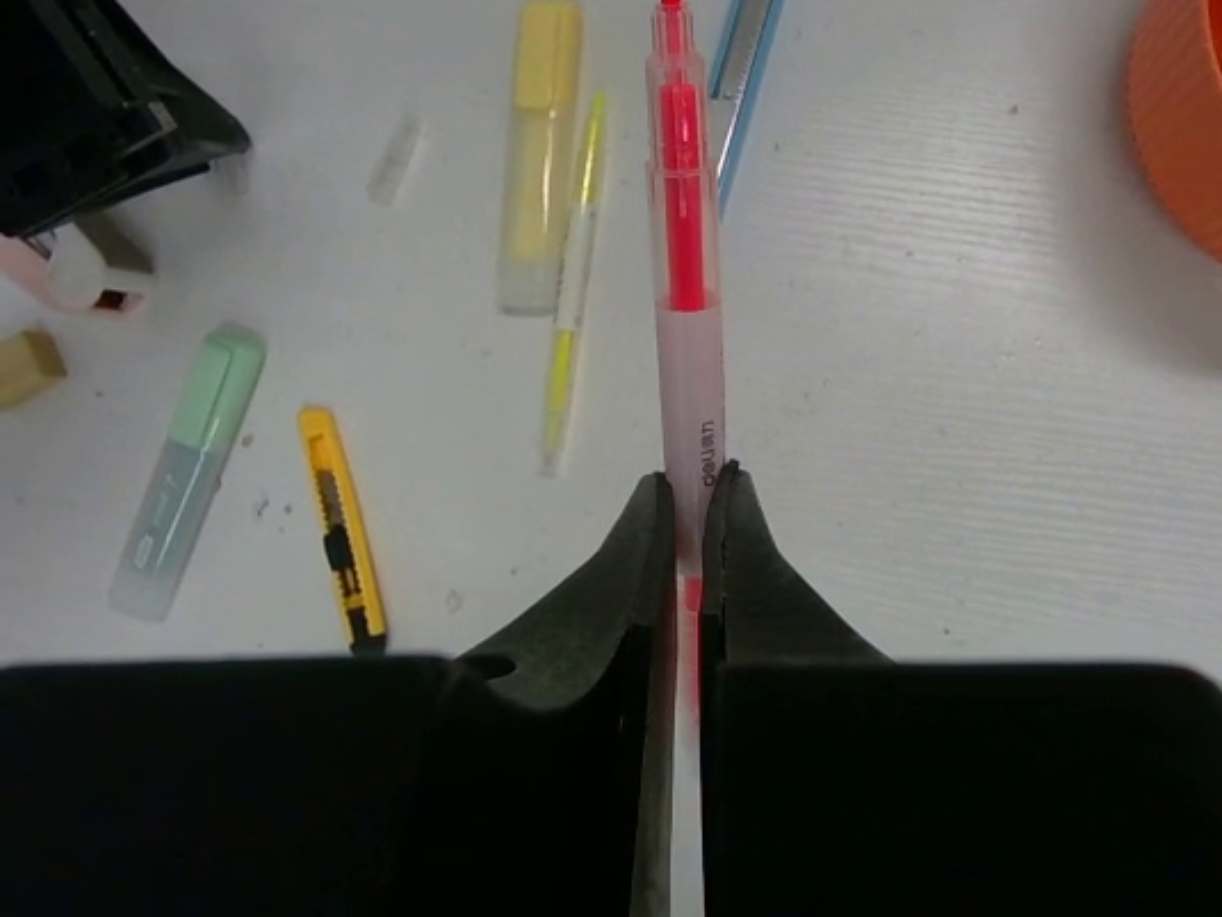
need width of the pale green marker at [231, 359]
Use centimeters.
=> Close to 2.4 cm.
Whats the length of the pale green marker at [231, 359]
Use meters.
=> I make the pale green marker at [231, 359] about 0.122 m.
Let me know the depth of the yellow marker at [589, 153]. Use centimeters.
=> 34.1 cm, roughly.
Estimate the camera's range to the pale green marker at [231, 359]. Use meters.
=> 0.347 m.
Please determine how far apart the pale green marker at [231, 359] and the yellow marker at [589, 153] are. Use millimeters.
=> Estimated: 160 mm.
